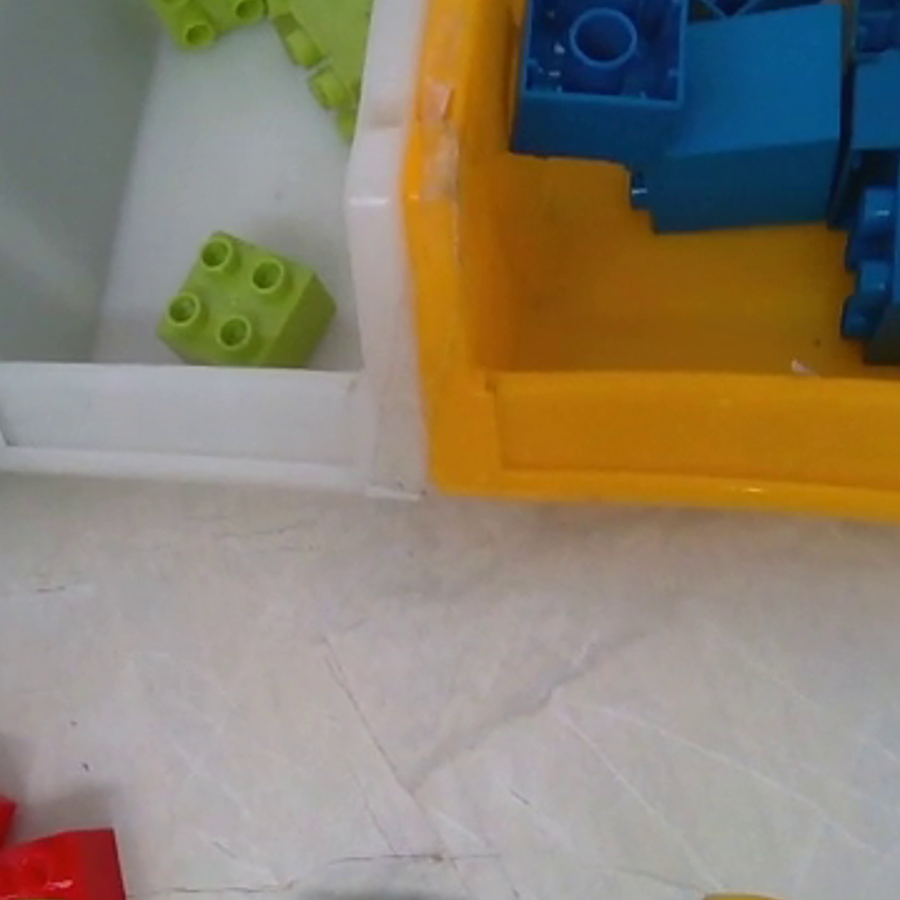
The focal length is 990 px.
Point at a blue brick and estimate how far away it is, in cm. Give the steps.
Location: (605, 36)
Endpoints: (523, 62), (681, 70)
Size in pixels = √((681 − 523)² + (70 − 62)²) = 158 px
Actual size ≈ 3.1 cm
Distance from the camera = focal length × actual size ÷ size in pixels = 990 × 3.1 ÷ 158 = 19.4 cm
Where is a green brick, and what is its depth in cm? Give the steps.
Location: (254, 307)
Endpoints: (184, 287), (318, 344)
Size in pixels = √((318 − 184)² + (344 − 287)²) = 146 px
Actual size ≈ 3.6 cm
Distance from the camera = focal length × actual size ÷ size in pixels = 990 × 3.6 ÷ 146 = 24.4 cm
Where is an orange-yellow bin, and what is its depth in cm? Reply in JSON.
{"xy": [555, 339], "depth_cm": 23.7}
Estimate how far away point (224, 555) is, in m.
0.255
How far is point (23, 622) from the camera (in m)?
0.268
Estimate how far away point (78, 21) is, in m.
0.255
